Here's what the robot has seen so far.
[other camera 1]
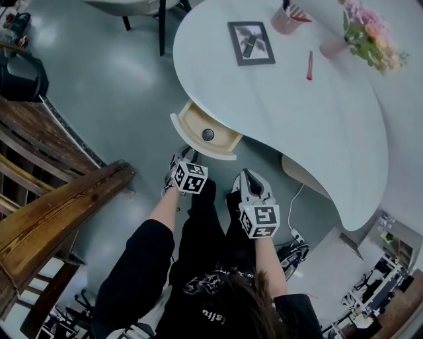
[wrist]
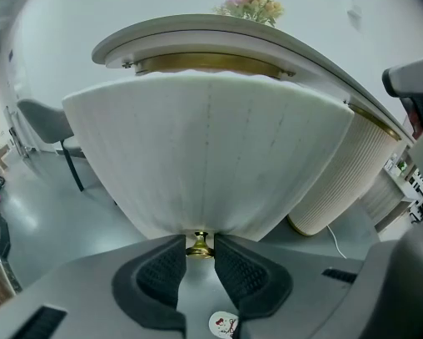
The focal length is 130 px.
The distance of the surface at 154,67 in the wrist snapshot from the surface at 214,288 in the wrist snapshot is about 830 mm.
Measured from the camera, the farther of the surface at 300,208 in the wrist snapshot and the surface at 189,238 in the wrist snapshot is the surface at 300,208 in the wrist snapshot.
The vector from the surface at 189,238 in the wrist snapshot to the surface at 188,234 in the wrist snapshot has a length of 3 mm.
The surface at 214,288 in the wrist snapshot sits 474 mm from the camera.
